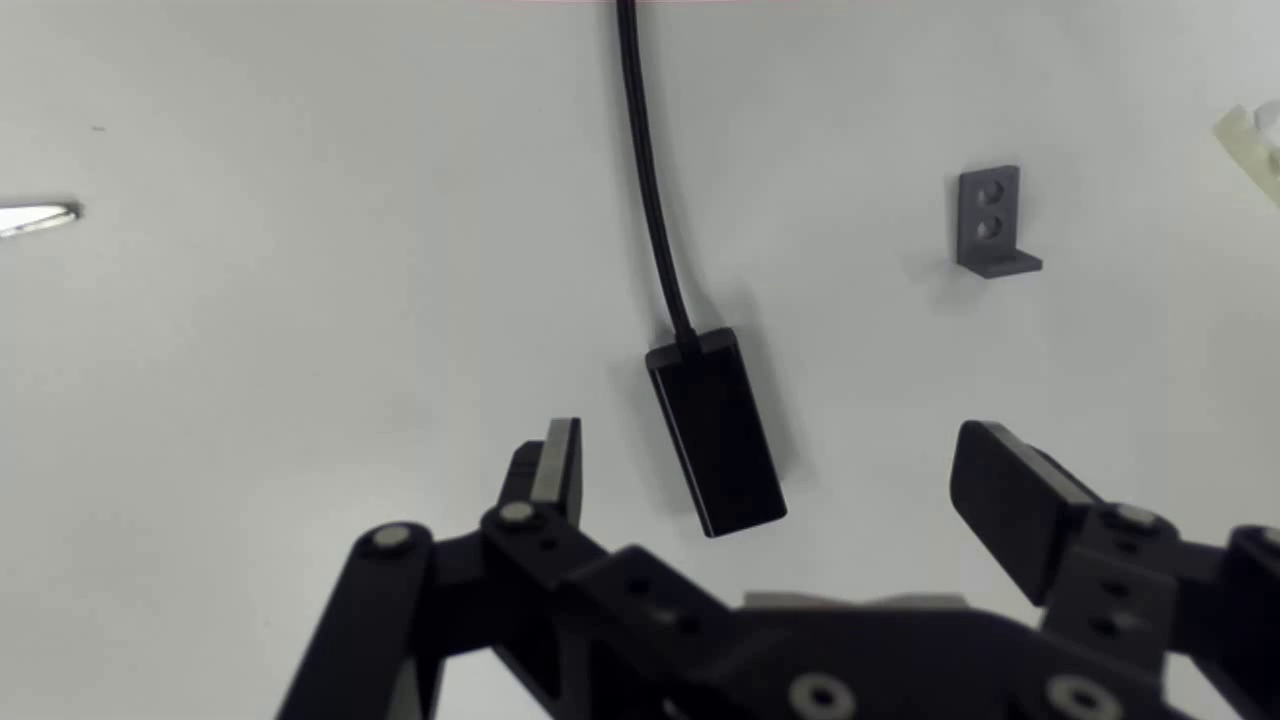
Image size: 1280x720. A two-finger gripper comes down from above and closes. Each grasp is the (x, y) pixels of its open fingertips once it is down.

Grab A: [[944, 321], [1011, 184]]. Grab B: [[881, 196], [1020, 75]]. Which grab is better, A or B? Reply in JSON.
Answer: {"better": "A", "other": "misses"}

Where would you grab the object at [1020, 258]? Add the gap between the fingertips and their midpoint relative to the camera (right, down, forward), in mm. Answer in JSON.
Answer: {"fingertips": [[985, 218], [998, 302]], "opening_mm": 26, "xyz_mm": [104, -28, 196]}

